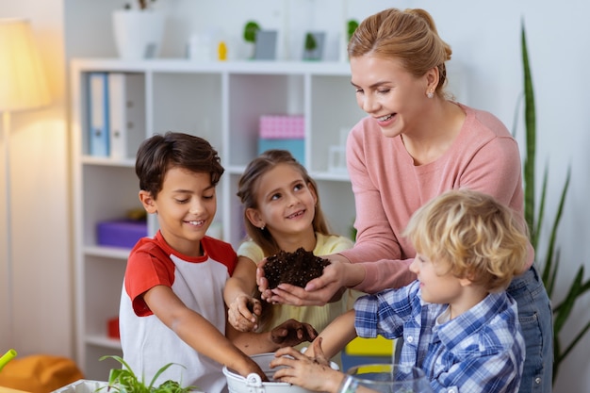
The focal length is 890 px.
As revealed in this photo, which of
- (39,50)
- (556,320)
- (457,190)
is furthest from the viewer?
(39,50)

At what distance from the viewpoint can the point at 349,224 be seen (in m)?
3.74

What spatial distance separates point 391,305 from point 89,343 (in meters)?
2.58

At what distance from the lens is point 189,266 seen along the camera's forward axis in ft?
6.64

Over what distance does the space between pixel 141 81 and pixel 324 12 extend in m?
0.86

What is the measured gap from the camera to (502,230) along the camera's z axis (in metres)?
1.59

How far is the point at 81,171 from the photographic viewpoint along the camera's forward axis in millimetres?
4004

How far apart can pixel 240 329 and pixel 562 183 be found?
202cm

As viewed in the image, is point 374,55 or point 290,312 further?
point 290,312

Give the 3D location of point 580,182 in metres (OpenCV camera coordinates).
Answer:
(1.10, -0.05, 3.44)

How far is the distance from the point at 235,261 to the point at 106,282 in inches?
84.9

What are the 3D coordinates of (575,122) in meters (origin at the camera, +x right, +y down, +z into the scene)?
(1.07, -0.29, 3.42)

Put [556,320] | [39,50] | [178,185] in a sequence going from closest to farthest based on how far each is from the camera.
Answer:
[178,185], [556,320], [39,50]

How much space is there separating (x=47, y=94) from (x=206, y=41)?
746 millimetres

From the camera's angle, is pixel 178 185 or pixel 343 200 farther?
pixel 343 200

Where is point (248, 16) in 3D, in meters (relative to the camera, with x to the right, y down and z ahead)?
(-0.21, -0.81, 4.00)

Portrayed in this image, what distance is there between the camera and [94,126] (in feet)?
13.0

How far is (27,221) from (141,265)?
2370 mm

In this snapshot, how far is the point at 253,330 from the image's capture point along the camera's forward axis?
2.02 metres

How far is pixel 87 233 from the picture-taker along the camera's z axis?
405cm

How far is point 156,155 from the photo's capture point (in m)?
2.01

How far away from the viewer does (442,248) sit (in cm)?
158

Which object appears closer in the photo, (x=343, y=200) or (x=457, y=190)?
(x=457, y=190)
